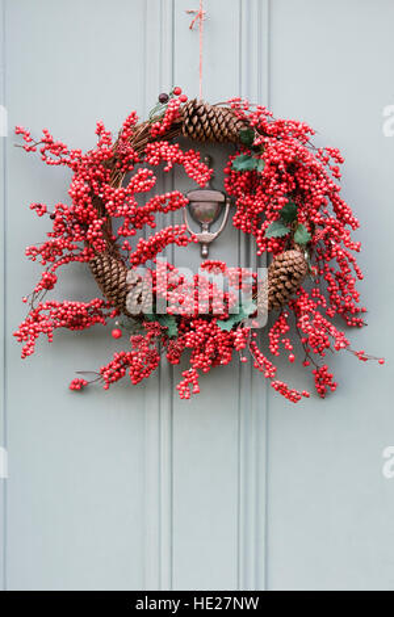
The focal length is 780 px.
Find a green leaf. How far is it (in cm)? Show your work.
Position in the image: (238, 315)
Edges: (219, 327), (254, 303)
Apparent size = sqrt((254 - 219)**2 + (327 - 303)**2) = 42 px
Actual size ~ 6.2 cm
Distance from the camera = focal length * actual size / apparent size = 780 * 6.2 / 42 = 115.1 cm
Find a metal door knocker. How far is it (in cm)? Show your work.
Position in the image: (206, 212)
Edges: (204, 257), (209, 156)
Apparent size = sqrt((209 - 204)**2 + (257 - 156)**2) = 101 px
Actual size ~ 15.8 cm
Distance from the camera = focal length * actual size / apparent size = 780 * 15.8 / 101 = 122.0 cm
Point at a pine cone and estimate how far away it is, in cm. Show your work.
Position in the image: (210, 122)
Edges: (183, 116), (246, 127)
Apparent size = sqrt((246 - 183)**2 + (127 - 116)**2) = 64 px
Actual size ~ 9.5 cm
Distance from the camera = focal length * actual size / apparent size = 780 * 9.5 / 64 = 115.8 cm
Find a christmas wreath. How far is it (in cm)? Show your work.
Position in the image: (264, 212)
Edges: (30, 206), (356, 264)
Apparent size = sqrt((356 - 30)**2 + (264 - 206)**2) = 331 px
Actual size ~ 49.4 cm
Distance from the camera = focal length * actual size / apparent size = 780 * 49.4 / 331 = 116.4 cm
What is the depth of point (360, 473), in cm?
126.2
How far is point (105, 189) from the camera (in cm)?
116.2
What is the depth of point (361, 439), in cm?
126.4
